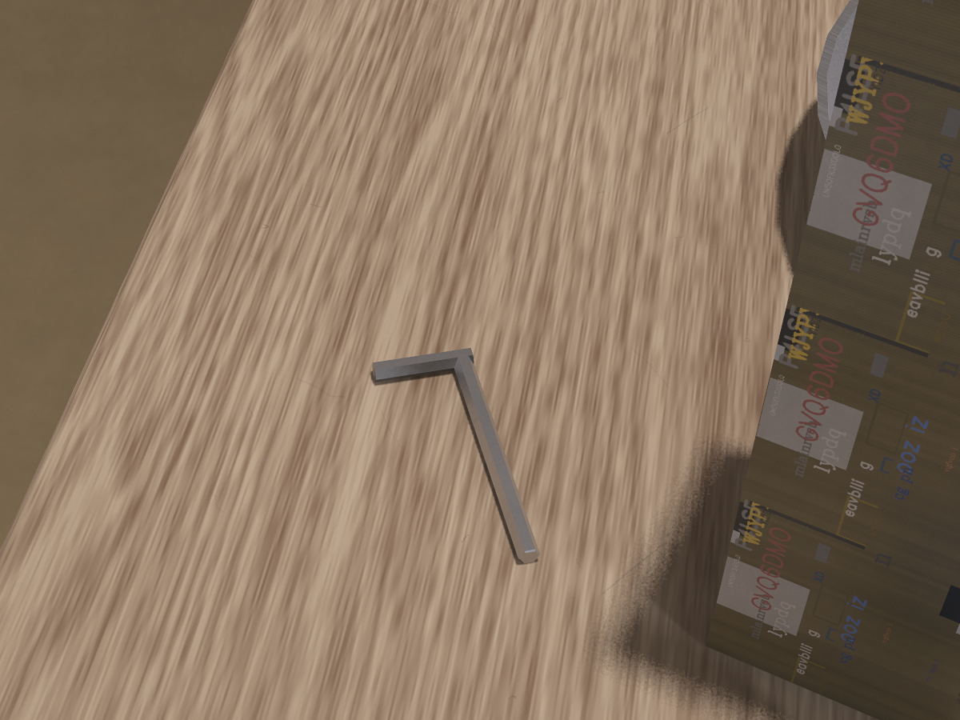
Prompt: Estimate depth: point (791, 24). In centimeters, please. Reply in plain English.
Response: Looks like 60.5 cm.

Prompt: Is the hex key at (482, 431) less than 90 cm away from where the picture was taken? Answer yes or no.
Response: Yes.

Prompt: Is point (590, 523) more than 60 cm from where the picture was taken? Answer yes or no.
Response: No.

